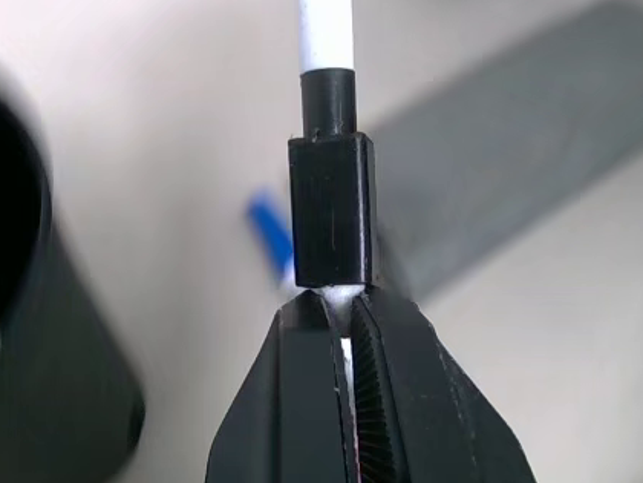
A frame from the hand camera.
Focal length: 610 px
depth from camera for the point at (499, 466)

About 6.3 cm from the camera.

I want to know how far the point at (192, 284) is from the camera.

21.3 cm.

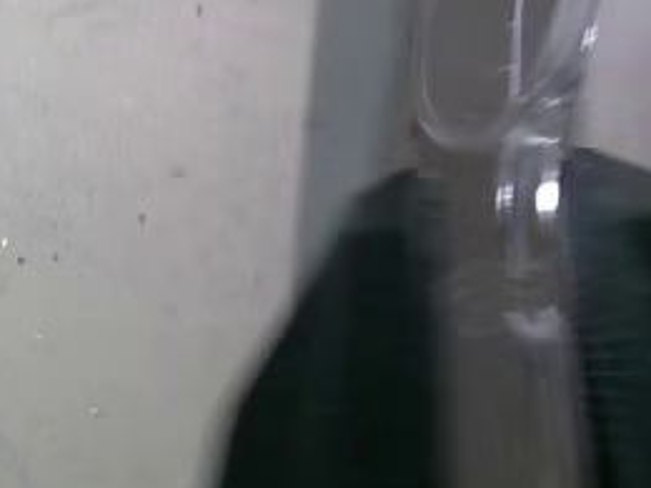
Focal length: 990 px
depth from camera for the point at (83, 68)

About 14.8 cm from the camera.

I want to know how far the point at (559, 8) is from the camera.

11.8 cm.

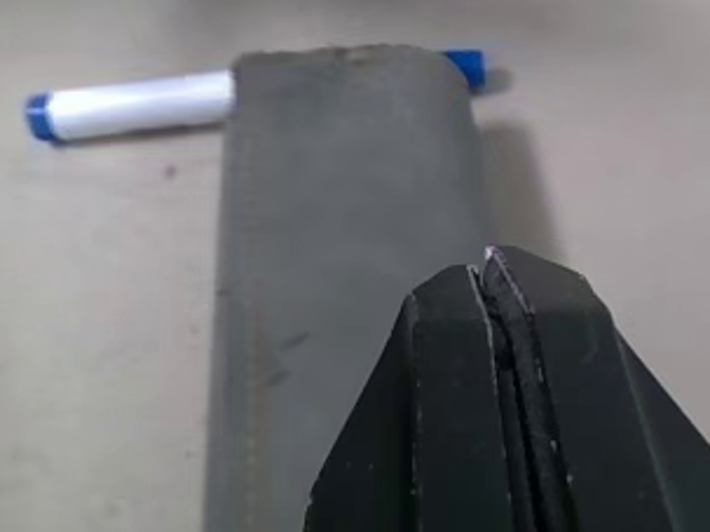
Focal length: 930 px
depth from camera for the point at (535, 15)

About 25.4 cm from the camera.

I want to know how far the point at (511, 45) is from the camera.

25.0 cm.

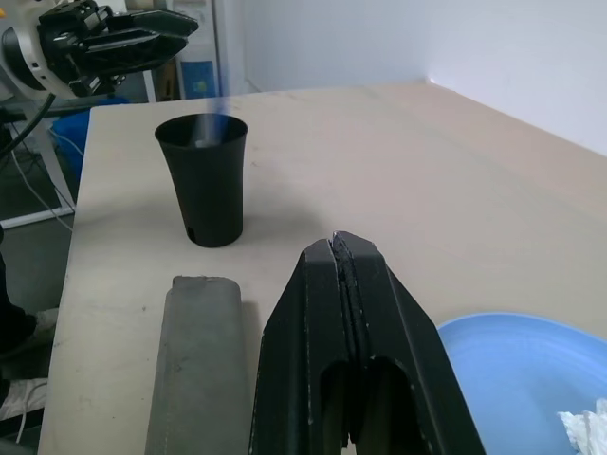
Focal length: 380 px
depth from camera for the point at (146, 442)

About 20.8 cm from the camera.

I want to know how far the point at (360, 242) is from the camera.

8.5 cm.

